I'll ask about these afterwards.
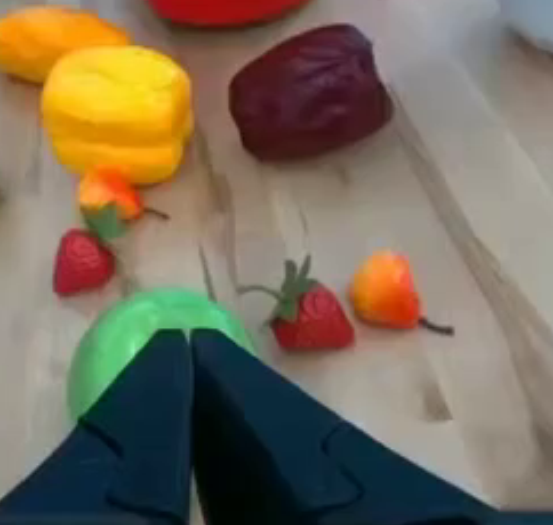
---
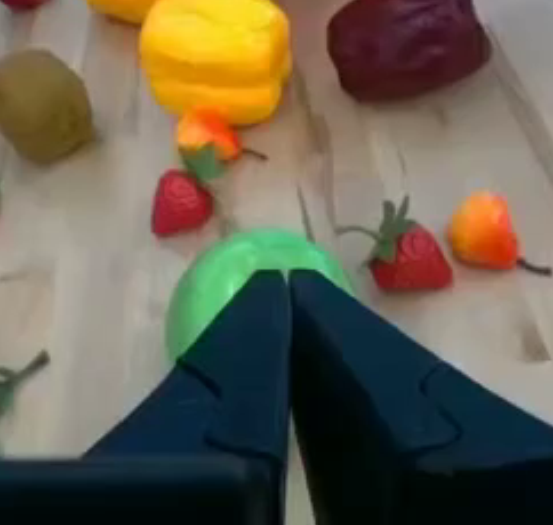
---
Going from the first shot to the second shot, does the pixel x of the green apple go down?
no
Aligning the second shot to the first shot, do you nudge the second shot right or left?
left
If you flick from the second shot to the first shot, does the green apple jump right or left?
left
